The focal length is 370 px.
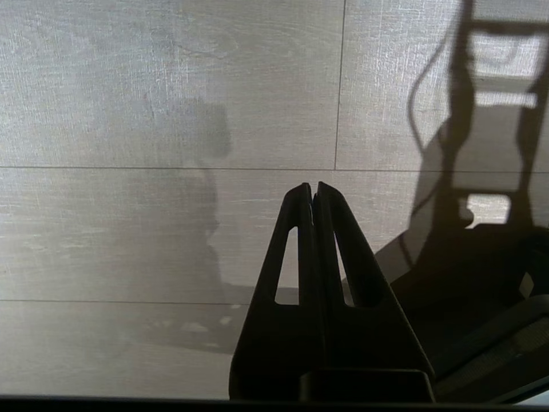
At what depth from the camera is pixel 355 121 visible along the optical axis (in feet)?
1.415

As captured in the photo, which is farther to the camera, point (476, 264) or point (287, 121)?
point (476, 264)

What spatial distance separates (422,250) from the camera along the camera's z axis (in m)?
0.486

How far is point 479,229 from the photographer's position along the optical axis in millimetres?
473

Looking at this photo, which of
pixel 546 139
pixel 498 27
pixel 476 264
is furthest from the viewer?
pixel 476 264

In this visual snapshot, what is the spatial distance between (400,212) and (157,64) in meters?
0.336

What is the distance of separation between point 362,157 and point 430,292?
0.713 feet

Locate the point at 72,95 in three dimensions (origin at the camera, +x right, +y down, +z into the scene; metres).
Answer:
(-0.232, -0.127, 0.432)

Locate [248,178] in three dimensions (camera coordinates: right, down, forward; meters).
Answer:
(-0.031, -0.034, 0.459)

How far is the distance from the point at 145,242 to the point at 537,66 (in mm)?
510

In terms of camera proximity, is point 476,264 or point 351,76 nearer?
point 351,76

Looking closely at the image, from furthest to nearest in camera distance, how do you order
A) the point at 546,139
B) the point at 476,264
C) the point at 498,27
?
the point at 476,264, the point at 546,139, the point at 498,27

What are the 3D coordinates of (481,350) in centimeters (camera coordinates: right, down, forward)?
(17.9, 12.4, 31.4)

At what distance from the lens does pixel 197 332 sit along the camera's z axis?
0.546 metres

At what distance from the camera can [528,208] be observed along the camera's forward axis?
0.462 metres

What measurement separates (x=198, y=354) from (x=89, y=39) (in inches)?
17.39

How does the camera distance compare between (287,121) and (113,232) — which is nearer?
(287,121)

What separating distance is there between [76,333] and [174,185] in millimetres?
290

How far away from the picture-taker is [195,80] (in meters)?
0.422

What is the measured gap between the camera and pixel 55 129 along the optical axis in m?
0.446

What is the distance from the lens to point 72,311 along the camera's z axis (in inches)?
21.26

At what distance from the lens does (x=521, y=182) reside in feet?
1.479

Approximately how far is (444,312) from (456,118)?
259 millimetres
